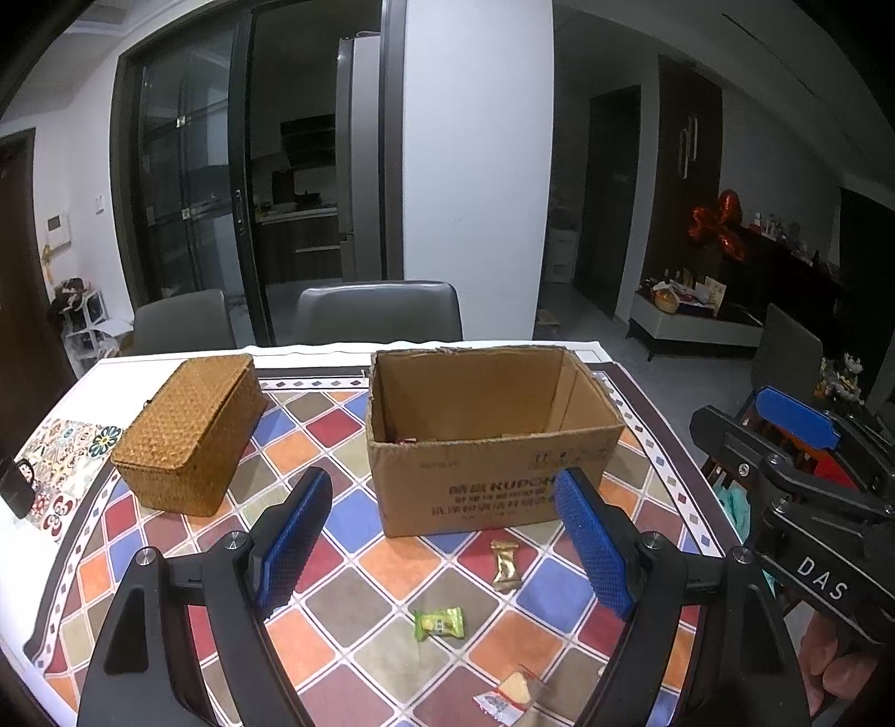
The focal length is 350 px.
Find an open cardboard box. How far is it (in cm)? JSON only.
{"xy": [493, 476], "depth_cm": 29.3}
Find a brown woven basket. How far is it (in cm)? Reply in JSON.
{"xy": [188, 434], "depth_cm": 33.4}
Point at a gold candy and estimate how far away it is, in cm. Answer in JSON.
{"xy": [505, 565], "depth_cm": 30.9}
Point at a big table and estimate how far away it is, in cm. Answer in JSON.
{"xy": [347, 565], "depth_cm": 31.4}
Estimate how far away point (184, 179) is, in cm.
109.8
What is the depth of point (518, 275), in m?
1.417
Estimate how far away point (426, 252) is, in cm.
134.0
